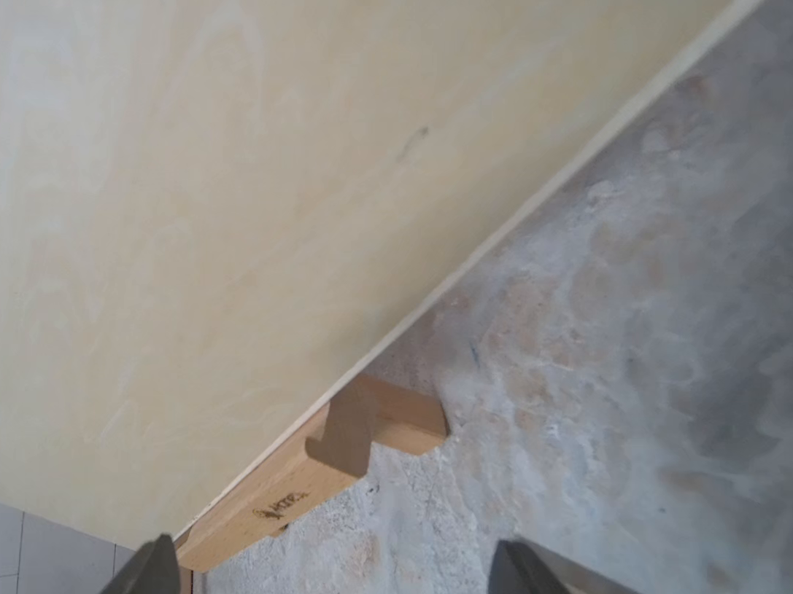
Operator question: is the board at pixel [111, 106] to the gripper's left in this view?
yep
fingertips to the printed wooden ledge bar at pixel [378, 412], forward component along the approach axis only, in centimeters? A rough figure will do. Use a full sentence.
The approach-axis offset between the TCP and the printed wooden ledge bar at pixel [378, 412] is 7 cm.
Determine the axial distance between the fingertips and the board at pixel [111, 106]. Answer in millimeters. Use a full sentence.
Moving straight along its axis, the tool tip reaches the level of the board at pixel [111, 106] after 27 mm.
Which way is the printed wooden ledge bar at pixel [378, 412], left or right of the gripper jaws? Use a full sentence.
For alignment with the printed wooden ledge bar at pixel [378, 412], the direction of travel is right.
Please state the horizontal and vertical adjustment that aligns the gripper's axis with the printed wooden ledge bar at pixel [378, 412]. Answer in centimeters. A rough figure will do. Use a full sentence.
The in-plane displacement from the gripper axis to the printed wooden ledge bar at pixel [378, 412] amounts to 1 cm right and 3 cm down.
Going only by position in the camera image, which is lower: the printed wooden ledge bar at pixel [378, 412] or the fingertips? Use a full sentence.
The fingertips are lower in the camera image.
